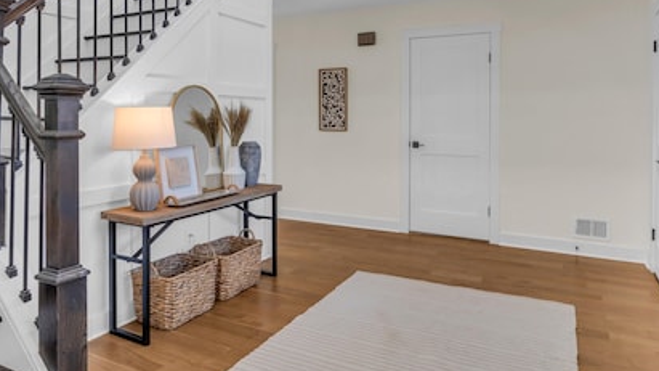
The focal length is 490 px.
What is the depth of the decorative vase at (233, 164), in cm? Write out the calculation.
Endpoints: (237, 145), (237, 190)
Actual span ≈ 30.8 cm
Span in pixels = 190 − 145 = 45 px
Distance = focal length × actual span / span in pixels = 490 × 30.8 / 45 = 335.4 cm
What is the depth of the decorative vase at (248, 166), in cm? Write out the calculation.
Endpoints: (250, 140), (250, 186)
Actual span ≈ 32.8 cm
Span in pixels = 186 − 140 = 46 px
Distance = focal length × actual span / span in pixels = 490 × 32.8 / 46 = 349.4 cm
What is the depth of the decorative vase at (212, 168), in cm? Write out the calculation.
Endpoints: (213, 146), (212, 190)
Actual span ≈ 30.1 cm
Span in pixels = √((213 − 212)² + (190 − 146)²) = 44 px
Distance = focal length × actual span / span in pixels = 490 × 30.1 / 44 = 335.2 cm
